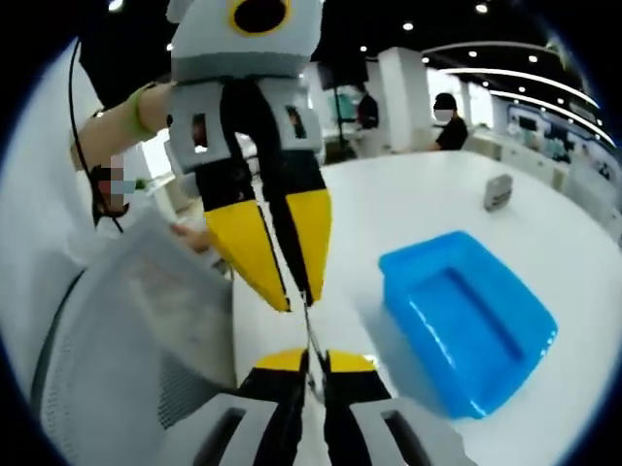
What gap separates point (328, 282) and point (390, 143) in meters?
4.30

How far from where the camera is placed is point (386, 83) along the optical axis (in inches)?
109.01

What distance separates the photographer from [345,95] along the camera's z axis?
1.37 metres

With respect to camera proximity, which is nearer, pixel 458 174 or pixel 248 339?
pixel 248 339

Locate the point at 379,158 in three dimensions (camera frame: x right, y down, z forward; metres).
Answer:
(0.260, -0.354, 0.735)

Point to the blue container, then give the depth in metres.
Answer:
(466, 311), 0.167 metres

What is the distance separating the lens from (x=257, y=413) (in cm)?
4.5

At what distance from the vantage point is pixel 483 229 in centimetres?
27.1

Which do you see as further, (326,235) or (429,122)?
(429,122)

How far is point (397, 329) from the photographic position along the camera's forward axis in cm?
17.8

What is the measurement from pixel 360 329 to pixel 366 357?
32 mm

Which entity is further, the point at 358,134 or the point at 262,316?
the point at 358,134

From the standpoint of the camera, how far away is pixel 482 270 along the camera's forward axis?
167 mm

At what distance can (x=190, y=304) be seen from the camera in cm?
20.4

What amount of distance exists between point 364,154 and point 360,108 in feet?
1.88

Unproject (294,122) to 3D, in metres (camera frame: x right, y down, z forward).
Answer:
(-0.010, -0.066, 0.093)

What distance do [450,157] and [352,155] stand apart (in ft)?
5.06

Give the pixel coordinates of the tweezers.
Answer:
[308, 332]

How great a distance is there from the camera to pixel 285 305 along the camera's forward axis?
0.265ft
